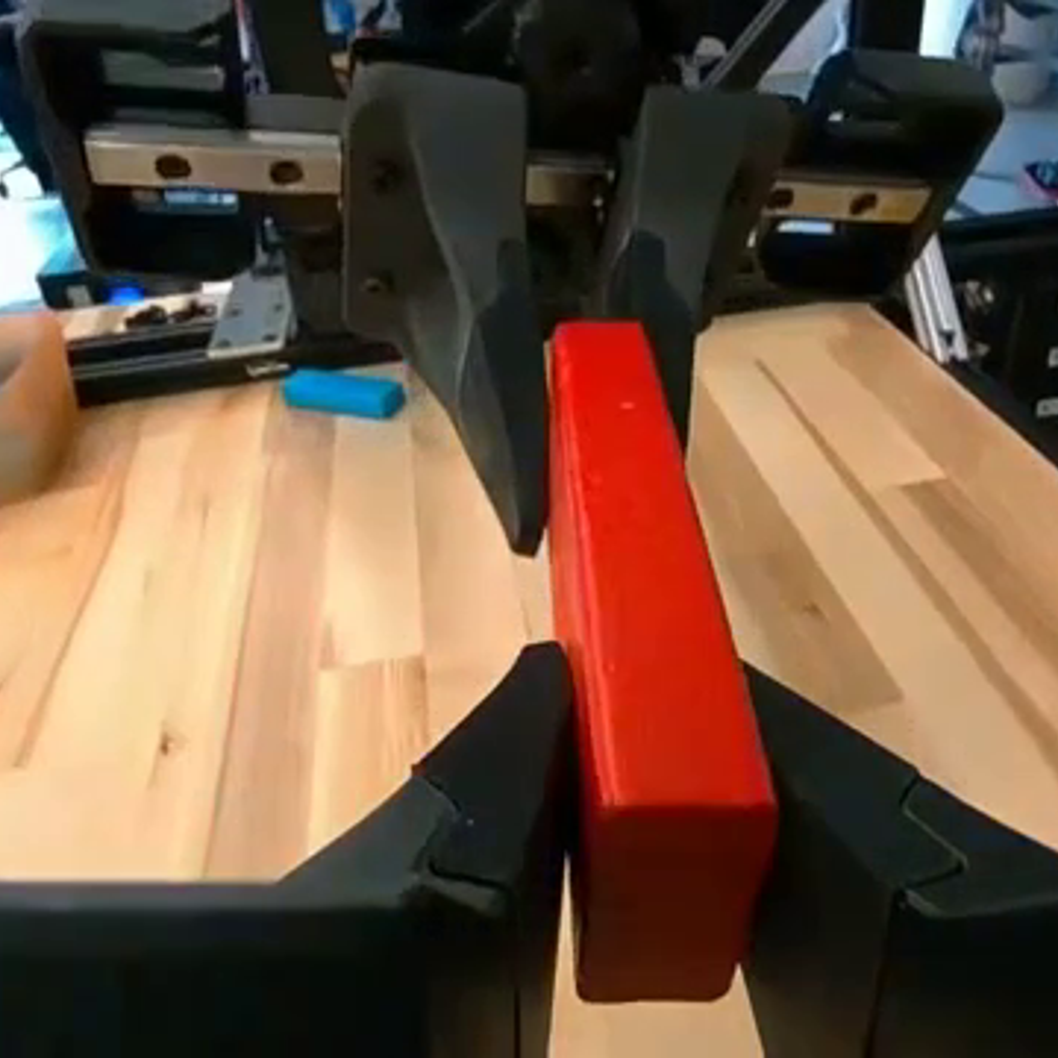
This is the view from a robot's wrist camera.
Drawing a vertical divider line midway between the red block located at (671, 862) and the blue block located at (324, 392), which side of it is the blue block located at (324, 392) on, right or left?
Left
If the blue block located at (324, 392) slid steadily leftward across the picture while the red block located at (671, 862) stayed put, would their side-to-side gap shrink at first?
No
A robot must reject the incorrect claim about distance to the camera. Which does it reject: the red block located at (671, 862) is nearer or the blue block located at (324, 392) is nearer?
The blue block is nearer
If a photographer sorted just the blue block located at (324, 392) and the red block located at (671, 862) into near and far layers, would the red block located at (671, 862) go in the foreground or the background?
The foreground
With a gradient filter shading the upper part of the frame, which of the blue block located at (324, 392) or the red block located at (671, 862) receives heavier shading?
The blue block
